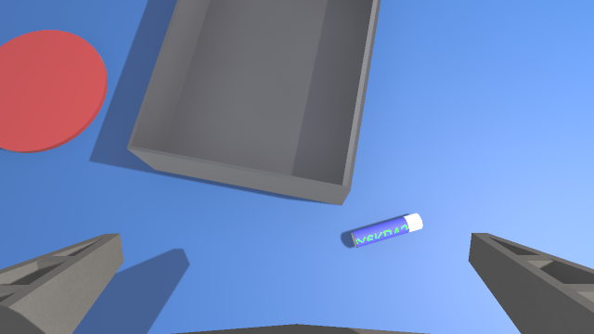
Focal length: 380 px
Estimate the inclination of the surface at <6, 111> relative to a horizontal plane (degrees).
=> about 0°
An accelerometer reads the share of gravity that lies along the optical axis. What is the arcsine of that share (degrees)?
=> about 74°
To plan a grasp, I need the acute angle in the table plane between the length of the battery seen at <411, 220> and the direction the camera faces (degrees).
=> about 75°
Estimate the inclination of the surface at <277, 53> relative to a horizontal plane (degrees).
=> about 0°
